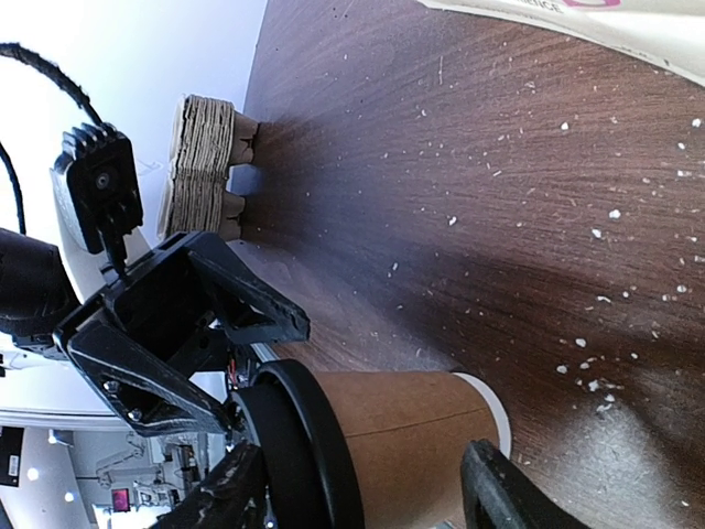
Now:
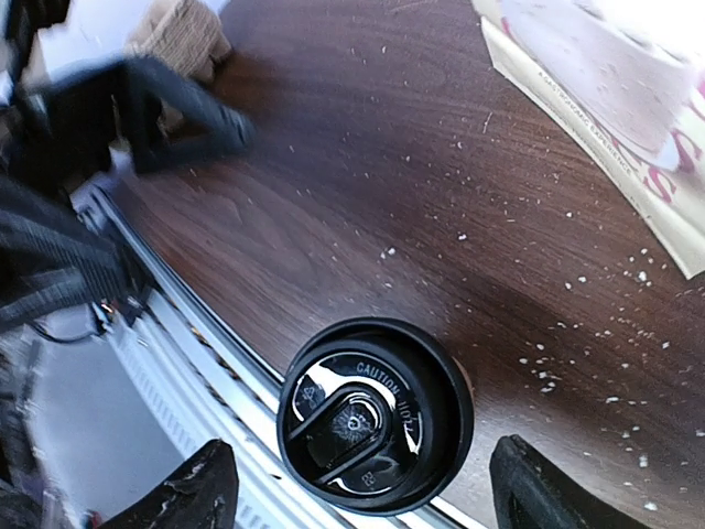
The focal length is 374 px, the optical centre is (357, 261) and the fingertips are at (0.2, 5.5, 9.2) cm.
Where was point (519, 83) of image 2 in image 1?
[456, 6]
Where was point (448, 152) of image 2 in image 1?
[416, 127]
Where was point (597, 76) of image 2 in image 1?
out of view
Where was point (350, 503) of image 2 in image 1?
out of view
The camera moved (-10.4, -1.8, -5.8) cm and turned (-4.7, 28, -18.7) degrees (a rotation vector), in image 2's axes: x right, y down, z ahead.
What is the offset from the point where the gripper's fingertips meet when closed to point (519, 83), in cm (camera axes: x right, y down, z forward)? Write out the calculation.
Same point in image 1: (456, 6)
Lens distortion: significant, but it mostly cancels in the depth
With the camera's turn undone = (456, 6) rotated by (4.7, -28, 18.7) degrees = (355, -8)
Parallax in x = 355 - 519 = -164 px
Pixels from centre = 355 - 357 = -2 px
Depth = (focal length * move right - pixels from centre * move ahead) / parallax = (374 * (-10.4) - (-2) * (-5.8)) / (-164) = (-3889.6 - 11.6) / (-164) = -3901.2 / (-164) = 23.8 cm
Right of the camera ~ 12.0 cm
Down from the camera ~ -13.2 cm
From the fingertips = (right, down, depth) - fingertips = (12.0, -13.2, 23.8) - (0.2, 5.5, 9.2) = (11.8, -18.7, 14.6) cm
Would closing now pinch that exact spot? no
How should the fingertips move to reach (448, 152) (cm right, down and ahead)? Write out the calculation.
Same point in image 1: (416, 127)
Lens distortion: small
With the camera's turn undone = (416, 127) rotated by (4.7, -28, 18.7) degrees = (279, 86)
Parallax in x = 279 - 448 = -169 px
Pixels from centre = 279 - 357 = -78 px
Depth = (focal length * move right - pixels from centre * move ahead) / parallax = (374 * (-10.4) - (-78) * (-5.8)) / (-169) = (-3889.6 - 452.4) / (-169) = -4342 / (-169) = 25.7 cm
Right of the camera ~ 6.6 cm
Down from the camera ~ -7.8 cm
From the fingertips = (right, down, depth) - fingertips = (6.6, -7.8, 25.7) - (0.2, 5.5, 9.2) = (6.4, -13.3, 16.5) cm
Would closing now pinch that exact spot? no
